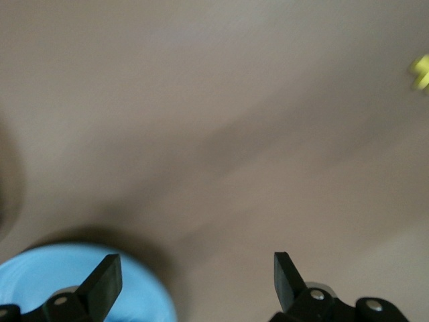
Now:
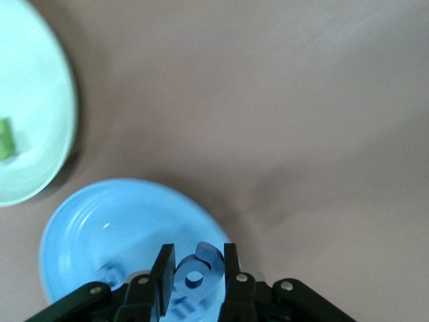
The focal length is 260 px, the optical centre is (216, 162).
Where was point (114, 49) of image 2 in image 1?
[45, 96]
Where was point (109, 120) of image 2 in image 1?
[50, 166]
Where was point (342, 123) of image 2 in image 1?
[267, 152]
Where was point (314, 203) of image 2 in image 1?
[251, 218]
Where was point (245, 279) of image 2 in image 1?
on the gripper
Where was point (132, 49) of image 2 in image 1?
[64, 97]
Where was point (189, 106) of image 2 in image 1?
[131, 147]
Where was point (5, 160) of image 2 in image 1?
out of view
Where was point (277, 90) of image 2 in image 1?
[211, 129]
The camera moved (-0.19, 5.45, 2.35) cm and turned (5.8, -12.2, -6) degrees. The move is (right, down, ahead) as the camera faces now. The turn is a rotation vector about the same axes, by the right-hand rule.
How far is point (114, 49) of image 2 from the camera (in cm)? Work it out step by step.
Same point in image 1: (45, 96)
Lens distortion: small
Corrected for the turn = (45, 96) rotated by (-5.8, 12.2, 6) degrees = (123, 116)
Shift in y = 116 - 49 = 67 px
Pixels from centre = 116 - 162 = -46 px
Depth = (focal length * move down - pixels from centre * move ahead) / shift = (260 * 5.45 - (-46) * 2.35) / 67 = (1417 - (-108.1)) / 67 = 1525.1 / 67 = 22.8 cm
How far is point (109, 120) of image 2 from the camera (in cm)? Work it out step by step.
Same point in image 1: (50, 166)
Lens distortion: small
Corrected for the turn = (50, 166) rotated by (-5.8, 12.2, 6) degrees = (118, 178)
Shift in y = 178 - 120 = 58 px
Pixels from centre = 178 - 162 = 16 px
Depth = (focal length * move down - pixels from centre * move ahead) / shift = (260 * 5.45 - 16 * 2.35) / 58 = (1417 - 37.6) / 58 = 1379.4 / 58 = 23.8 cm
